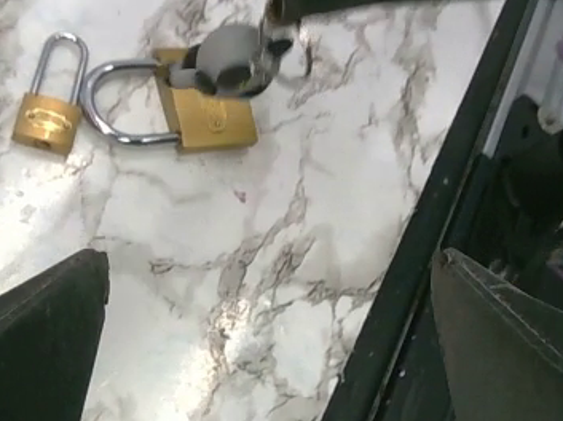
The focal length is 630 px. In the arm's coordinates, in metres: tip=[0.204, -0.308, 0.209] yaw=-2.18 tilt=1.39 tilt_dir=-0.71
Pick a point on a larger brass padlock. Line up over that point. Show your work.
Larger brass padlock: pixel (212, 120)
Going straight down, the gripper lands at: (93, 392)
Offset right in the picture ≈ 0.043 m
Offset up in the picture ≈ 0.155 m
Picture right, in the arm's axes = (cos(yaw), sin(yaw)) = (cos(-2.18), sin(-2.18)) = (-0.572, -0.820)
Picture up, in the arm's axes = (-sin(yaw), cos(yaw)) = (0.820, -0.572)
Move = offset right * picture right + offset up * picture up = 0.043 * (-0.572, -0.820) + 0.155 * (0.820, -0.572) = (0.103, -0.124) m
New position = tip + move = (0.204, -0.308) + (0.103, -0.124) = (0.307, -0.432) m
Length of the move = sqrt(0.103^2 + (-0.124)^2) = 0.161 m
Already lined up (within 0.02 m)? 0.161 >= 0.02, so no
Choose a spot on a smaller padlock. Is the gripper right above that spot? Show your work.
Smaller padlock: pixel (48, 115)
Going straight down, the gripper lands at: (93, 392)
Offset right in the picture ≈ -0.046 m
Offset up in the picture ≈ 0.132 m
Picture right, in the arm's axes = (cos(yaw), sin(yaw)) = (cos(-2.18), sin(-2.18)) = (-0.572, -0.820)
Picture up, in the arm's axes = (-sin(yaw), cos(yaw)) = (0.820, -0.572)
Move = offset right * picture right + offset up * picture up = -0.046 * (-0.572, -0.820) + 0.132 * (0.820, -0.572) = (0.135, -0.038) m
New position = tip + move = (0.204, -0.308) + (0.135, -0.038) = (0.339, -0.346) m
Length of the move = sqrt(0.135^2 + (-0.038)^2) = 0.140 m
Lined up (within 0.02 m)? 0.140 >= 0.02, so no
